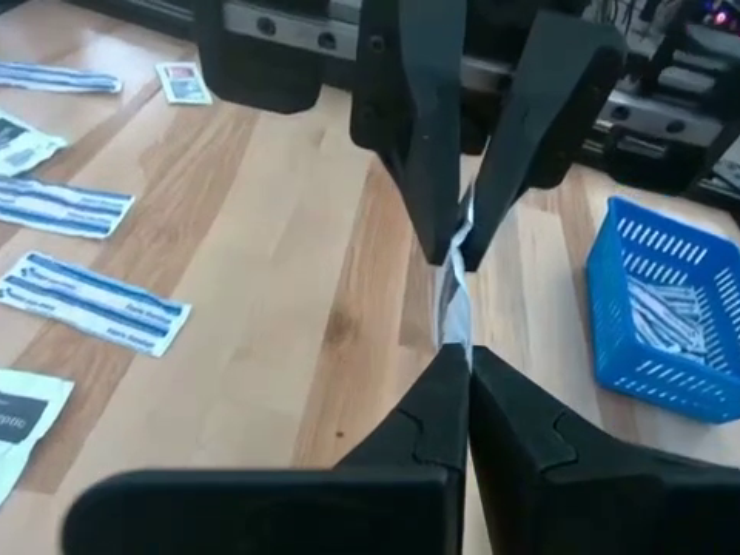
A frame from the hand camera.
Q1. If the small packet @ (187,91) were put where the blue-striped packet @ (50,287) is and the blue-striped packet @ (50,287) where the small packet @ (187,91) is, would the blue-striped packet @ (50,287) be moving away from the camera?
A1. yes

Q2. If the image were cropped to keep only x >= width / 2, would the blue-striped packet @ (50,287) be cut out?
A2. yes

Q3. Mirror this picture across its horizontal midline: is the small packet @ (187,91) now right or left of centre?
A3. left

